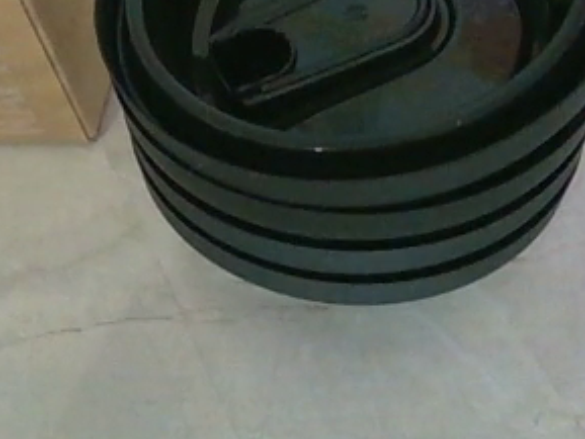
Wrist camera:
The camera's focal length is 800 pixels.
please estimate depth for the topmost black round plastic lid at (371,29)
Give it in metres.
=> Approximately 0.147 metres.
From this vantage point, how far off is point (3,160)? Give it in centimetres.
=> Approximately 19.1 centimetres.
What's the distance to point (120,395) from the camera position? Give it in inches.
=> Approximately 6.3 inches.
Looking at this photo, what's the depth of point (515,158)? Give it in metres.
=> Approximately 0.120 metres.
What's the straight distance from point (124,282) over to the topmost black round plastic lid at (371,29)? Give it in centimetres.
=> Approximately 7.5 centimetres.
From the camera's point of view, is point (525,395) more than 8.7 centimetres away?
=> Yes.
